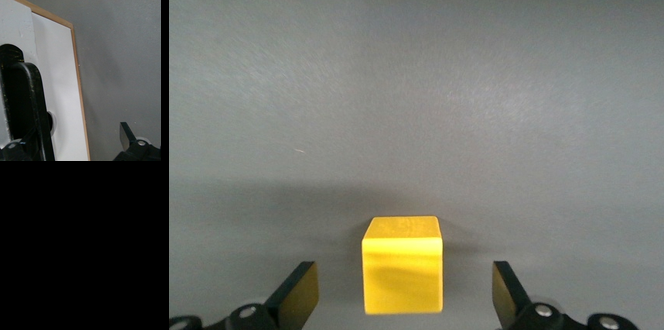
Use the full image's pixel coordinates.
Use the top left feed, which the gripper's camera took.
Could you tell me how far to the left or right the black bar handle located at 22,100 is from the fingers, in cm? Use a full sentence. Centering the tool tip on the black bar handle located at 22,100 calls for a sideways translation of 6.3 centimetres left.
